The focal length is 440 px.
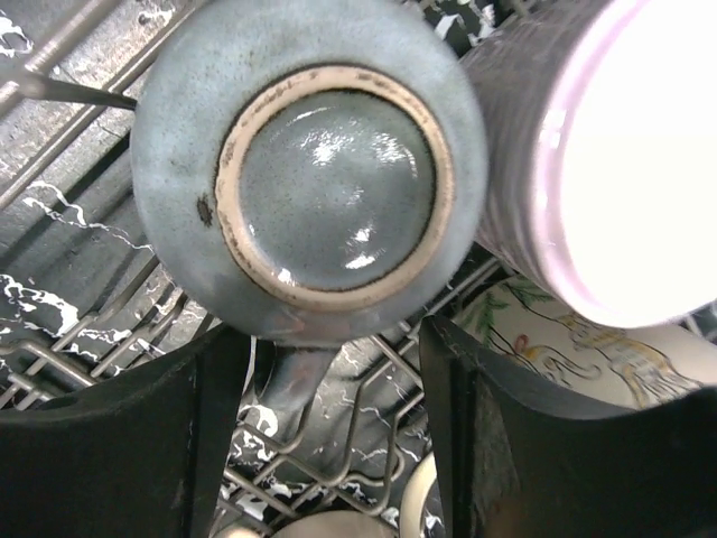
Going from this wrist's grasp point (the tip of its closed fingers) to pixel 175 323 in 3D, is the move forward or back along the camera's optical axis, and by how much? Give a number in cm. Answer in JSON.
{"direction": "forward", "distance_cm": 4.5}

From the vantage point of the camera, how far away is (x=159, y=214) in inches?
3.83

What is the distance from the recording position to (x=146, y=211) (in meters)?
0.100

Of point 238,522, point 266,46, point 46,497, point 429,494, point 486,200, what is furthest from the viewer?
point 429,494

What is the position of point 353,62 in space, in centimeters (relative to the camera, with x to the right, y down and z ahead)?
(-0.1, -4.2, 8.8)

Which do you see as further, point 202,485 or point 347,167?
point 202,485

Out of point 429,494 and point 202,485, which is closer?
point 202,485

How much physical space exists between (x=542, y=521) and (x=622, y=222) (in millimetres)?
77

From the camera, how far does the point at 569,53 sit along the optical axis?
10.2 cm

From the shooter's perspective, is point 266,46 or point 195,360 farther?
point 195,360

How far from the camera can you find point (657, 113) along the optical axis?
106 mm

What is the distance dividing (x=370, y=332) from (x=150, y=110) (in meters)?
0.072

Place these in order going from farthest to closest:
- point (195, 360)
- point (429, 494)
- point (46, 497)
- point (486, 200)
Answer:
1. point (429, 494)
2. point (486, 200)
3. point (195, 360)
4. point (46, 497)

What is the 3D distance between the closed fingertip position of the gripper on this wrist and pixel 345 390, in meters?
0.090

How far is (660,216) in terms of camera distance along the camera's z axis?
0.118 meters

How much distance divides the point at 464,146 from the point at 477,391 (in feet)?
0.192

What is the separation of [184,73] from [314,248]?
45 mm

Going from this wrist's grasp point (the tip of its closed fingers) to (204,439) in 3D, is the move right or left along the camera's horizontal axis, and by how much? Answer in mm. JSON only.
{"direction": "left", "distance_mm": 32}

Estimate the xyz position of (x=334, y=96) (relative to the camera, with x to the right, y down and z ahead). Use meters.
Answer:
(-0.005, -0.035, 0.089)

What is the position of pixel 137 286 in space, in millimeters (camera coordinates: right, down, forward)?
(-94, 6, 186)

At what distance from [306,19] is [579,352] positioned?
137 mm

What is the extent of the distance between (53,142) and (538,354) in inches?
7.78

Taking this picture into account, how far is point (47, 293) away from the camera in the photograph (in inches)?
7.02

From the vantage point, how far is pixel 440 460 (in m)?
0.126

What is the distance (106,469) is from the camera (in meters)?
0.078

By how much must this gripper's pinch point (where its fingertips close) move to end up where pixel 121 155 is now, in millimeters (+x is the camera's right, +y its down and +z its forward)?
(-83, -62, 19)

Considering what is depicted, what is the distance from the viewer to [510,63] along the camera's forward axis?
12.5cm
